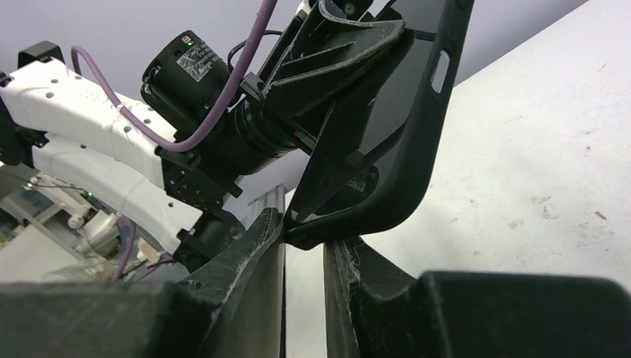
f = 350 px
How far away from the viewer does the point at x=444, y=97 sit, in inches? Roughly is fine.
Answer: 4
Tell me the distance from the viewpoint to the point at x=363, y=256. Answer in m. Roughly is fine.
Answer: 0.10
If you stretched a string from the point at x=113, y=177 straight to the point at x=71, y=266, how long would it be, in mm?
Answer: 2629
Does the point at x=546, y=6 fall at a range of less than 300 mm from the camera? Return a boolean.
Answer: false
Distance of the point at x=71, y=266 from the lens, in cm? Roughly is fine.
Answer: 247
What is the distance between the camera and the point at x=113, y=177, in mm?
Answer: 404
